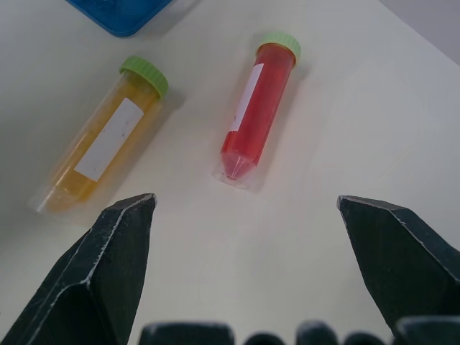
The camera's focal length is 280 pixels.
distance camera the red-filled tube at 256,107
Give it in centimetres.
21.0 centimetres
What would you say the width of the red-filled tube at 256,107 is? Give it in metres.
0.030 metres
